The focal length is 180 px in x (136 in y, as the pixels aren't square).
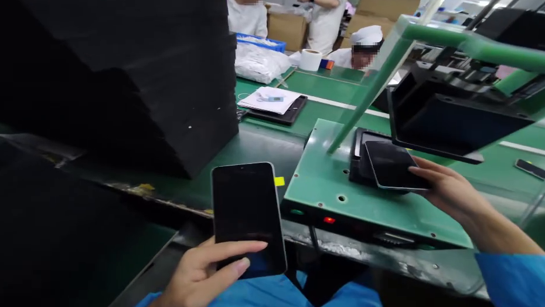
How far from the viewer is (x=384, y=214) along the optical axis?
287 mm

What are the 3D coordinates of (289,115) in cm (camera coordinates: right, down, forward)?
(6.0, -17.3, 61.8)

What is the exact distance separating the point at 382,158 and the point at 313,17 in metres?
2.16

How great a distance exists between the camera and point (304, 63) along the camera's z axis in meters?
0.98

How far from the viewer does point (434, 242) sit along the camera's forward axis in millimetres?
292

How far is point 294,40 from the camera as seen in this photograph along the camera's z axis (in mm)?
1610

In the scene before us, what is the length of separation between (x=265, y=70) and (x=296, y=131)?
1.327 ft

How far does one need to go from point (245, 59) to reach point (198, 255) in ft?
2.82

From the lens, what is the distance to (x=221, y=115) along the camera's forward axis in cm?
41.3

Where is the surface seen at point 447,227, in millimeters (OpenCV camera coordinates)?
(281, 157, 274)

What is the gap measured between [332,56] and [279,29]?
0.67m

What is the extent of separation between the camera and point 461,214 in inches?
8.87

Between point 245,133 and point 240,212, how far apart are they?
378 millimetres

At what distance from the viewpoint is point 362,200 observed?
30.2cm

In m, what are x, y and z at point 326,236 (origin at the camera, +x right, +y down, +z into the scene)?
(0.108, 0.216, 0.368)

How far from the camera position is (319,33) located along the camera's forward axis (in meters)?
1.65

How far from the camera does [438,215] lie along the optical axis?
283 mm

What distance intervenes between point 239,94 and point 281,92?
0.540 ft
